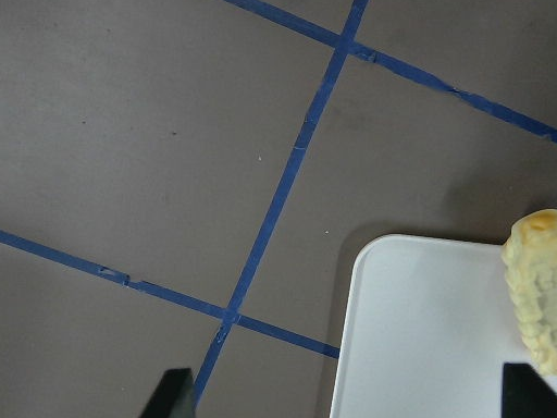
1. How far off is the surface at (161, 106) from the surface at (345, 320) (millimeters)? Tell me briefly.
Around 226 millimetres, point to point.
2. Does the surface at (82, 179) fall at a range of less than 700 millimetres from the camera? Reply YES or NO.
YES
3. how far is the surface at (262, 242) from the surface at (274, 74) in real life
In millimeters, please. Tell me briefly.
My estimate is 132 millimetres.
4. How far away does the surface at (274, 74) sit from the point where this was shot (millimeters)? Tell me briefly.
Its depth is about 373 millimetres.
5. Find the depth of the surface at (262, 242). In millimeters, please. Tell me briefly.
Around 410 millimetres.
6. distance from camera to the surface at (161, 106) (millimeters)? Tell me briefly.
The surface at (161, 106) sits about 381 millimetres away.
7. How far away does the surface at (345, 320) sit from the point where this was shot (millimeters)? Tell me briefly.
424 millimetres or so.
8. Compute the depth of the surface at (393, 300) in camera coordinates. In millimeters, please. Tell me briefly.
It's about 419 millimetres away.
